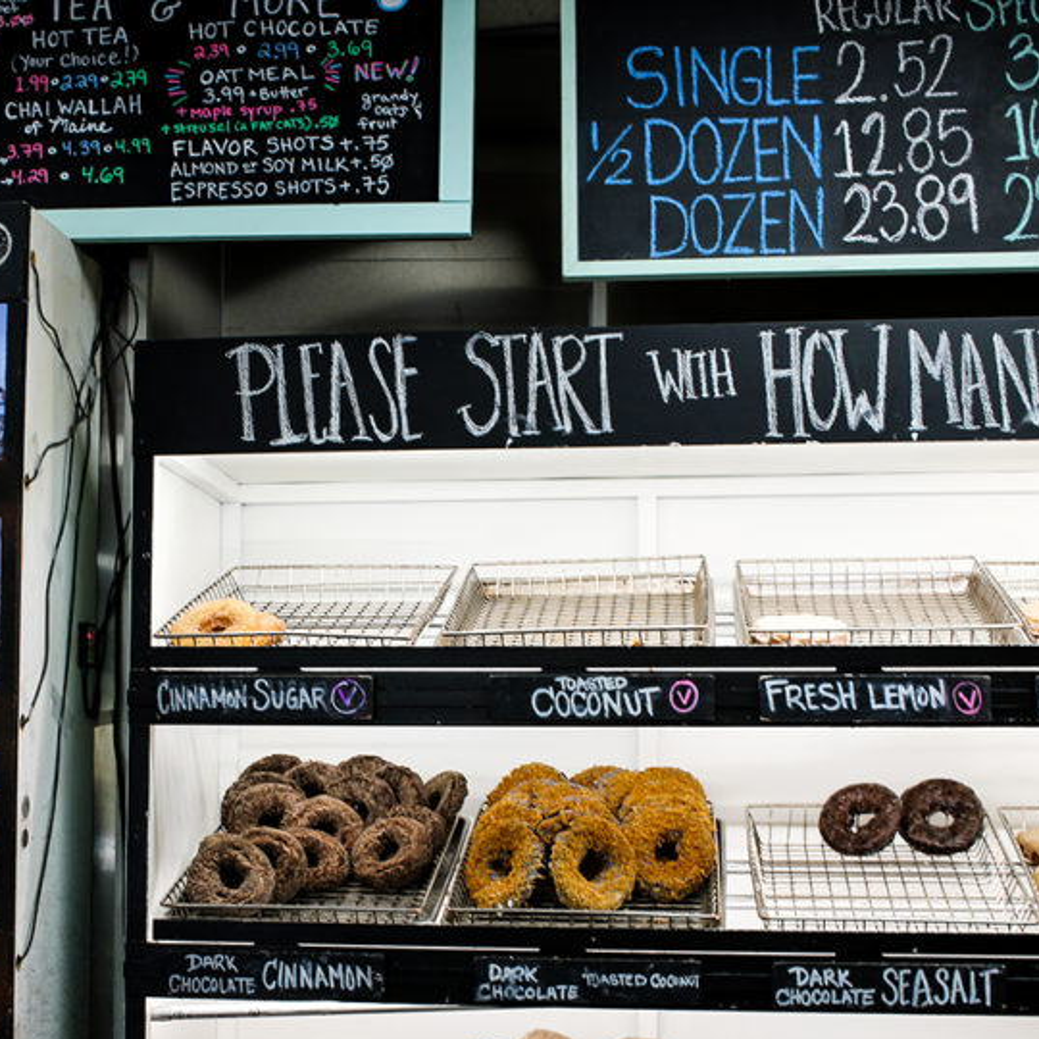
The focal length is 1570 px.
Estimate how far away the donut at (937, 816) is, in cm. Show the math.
Opposite edges: (899, 817), (986, 817)
Physical span: about 17.4 cm
Span in pixels = 986 - 899 = 87 px
Depth = focal length * physical span / span in pixels = 1570 * 17.4 / 87 = 314.0 cm
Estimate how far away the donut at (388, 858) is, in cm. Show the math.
Opposite edges: (350, 852), (435, 852)
Physical span: about 17.1 cm
Span in pixels = 435 - 350 = 85 px
Depth = focal length * physical span / span in pixels = 1570 * 17.1 / 85 = 315.8 cm
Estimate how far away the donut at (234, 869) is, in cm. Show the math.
Opposite edges: (184, 876), (275, 876)
Physical span: about 17.9 cm
Span in pixels = 275 - 184 = 91 px
Depth = focal length * physical span / span in pixels = 1570 * 17.9 / 91 = 308.8 cm
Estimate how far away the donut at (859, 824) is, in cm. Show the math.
Opposite edges: (817, 819), (900, 819)
Physical span: about 16.8 cm
Span in pixels = 900 - 817 = 83 px
Depth = focal length * physical span / span in pixels = 1570 * 16.8 / 83 = 317.8 cm
